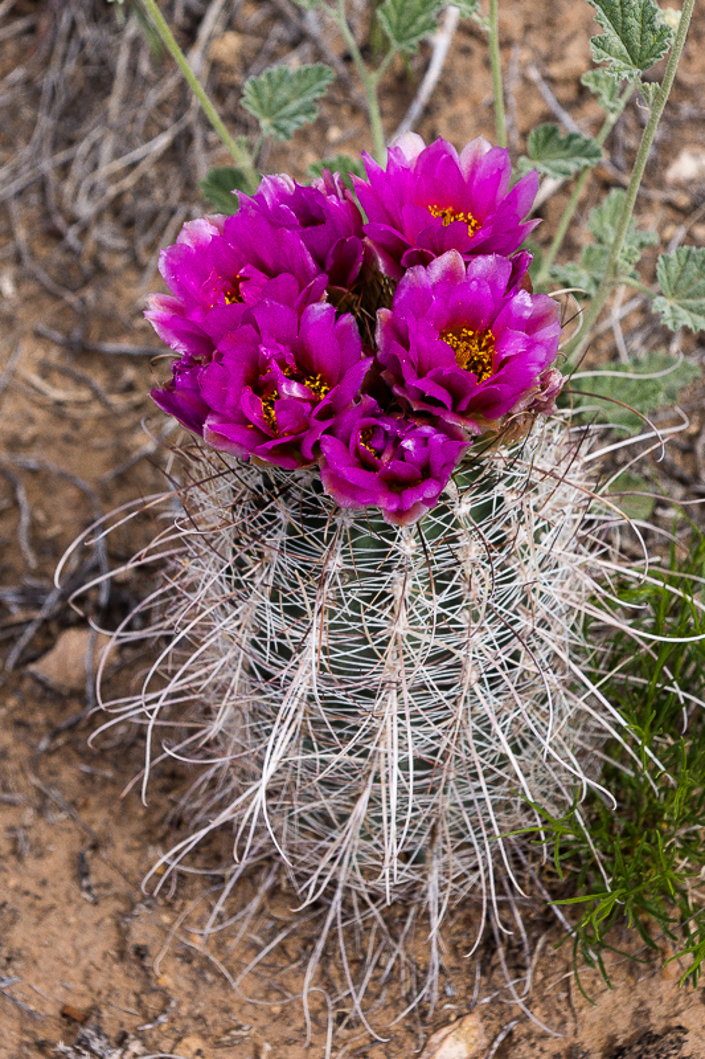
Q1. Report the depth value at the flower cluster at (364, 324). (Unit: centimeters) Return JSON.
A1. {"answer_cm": 38.1}

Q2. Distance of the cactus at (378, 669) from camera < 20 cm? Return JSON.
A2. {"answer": false}

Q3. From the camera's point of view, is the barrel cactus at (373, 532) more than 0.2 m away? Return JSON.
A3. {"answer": true}

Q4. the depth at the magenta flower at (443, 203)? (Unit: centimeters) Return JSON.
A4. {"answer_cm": 37.2}

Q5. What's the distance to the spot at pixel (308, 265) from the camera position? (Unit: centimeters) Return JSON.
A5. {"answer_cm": 36.0}

